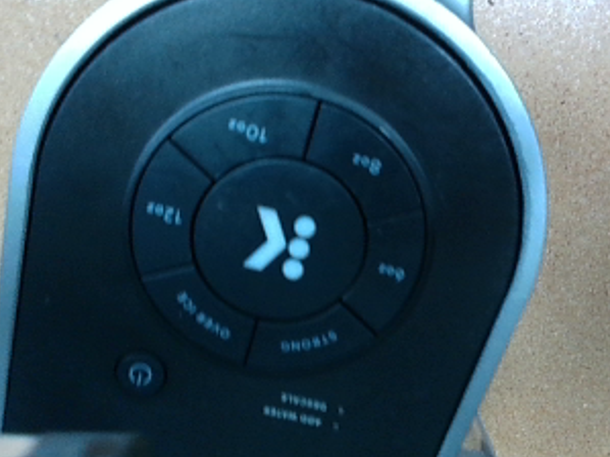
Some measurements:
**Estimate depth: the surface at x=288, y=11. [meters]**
0.123 meters

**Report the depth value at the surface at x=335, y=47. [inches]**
4.9 inches

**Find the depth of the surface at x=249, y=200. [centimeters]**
13.7 centimeters

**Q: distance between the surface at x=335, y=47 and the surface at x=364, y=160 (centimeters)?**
2.4 centimeters

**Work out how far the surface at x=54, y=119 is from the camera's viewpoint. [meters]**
0.132 meters

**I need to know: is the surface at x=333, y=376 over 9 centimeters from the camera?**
yes

